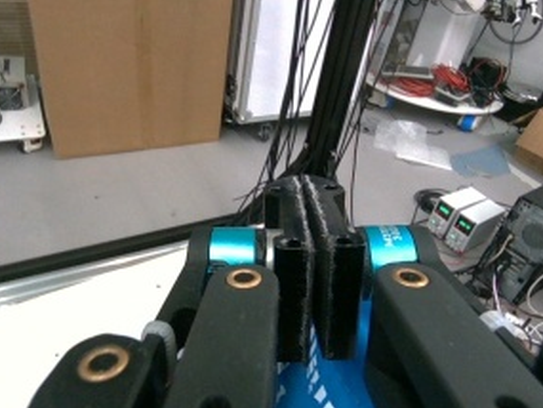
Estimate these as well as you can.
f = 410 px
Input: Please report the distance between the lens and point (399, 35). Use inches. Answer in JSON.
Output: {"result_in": 110.6}
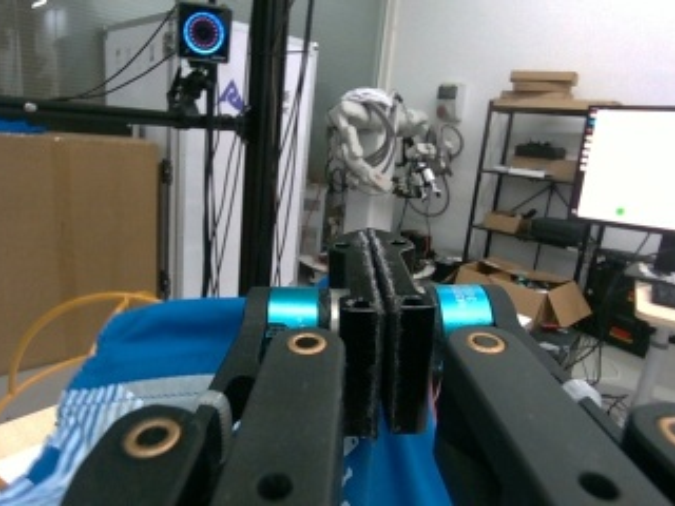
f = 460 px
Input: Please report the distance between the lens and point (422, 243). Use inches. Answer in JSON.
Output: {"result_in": 136.4}
